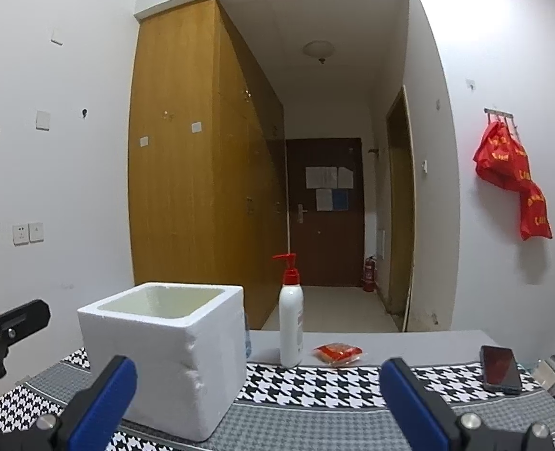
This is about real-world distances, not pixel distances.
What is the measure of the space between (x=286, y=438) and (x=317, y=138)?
4025mm

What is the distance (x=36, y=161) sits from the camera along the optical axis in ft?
3.187

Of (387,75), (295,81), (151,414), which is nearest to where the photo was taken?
(151,414)

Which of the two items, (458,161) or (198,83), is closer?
(458,161)

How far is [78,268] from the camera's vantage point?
4.021ft

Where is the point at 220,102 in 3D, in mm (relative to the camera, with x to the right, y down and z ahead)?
(-333, -767, 1663)

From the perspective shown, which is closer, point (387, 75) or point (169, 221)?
point (169, 221)

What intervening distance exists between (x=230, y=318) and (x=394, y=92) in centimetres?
263.5

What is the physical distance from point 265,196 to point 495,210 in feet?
6.681

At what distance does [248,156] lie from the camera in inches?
89.16

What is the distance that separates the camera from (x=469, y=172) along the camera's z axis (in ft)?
3.980

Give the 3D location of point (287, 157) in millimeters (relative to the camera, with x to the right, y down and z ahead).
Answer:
(141, -963, 4073)

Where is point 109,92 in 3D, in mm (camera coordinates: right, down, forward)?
(-979, -856, 1439)

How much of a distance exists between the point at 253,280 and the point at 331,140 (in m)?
2.491

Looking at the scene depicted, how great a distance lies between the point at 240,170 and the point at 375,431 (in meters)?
1.917

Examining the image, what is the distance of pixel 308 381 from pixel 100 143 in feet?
5.283

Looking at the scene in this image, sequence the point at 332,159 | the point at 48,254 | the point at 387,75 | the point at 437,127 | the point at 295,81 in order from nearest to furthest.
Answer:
1. the point at 48,254
2. the point at 437,127
3. the point at 387,75
4. the point at 295,81
5. the point at 332,159

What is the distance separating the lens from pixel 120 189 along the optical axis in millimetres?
1597

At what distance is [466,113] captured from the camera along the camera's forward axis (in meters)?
1.200

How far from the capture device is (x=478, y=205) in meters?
1.208

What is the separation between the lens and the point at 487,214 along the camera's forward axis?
119.7 cm

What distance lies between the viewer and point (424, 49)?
55.19 inches
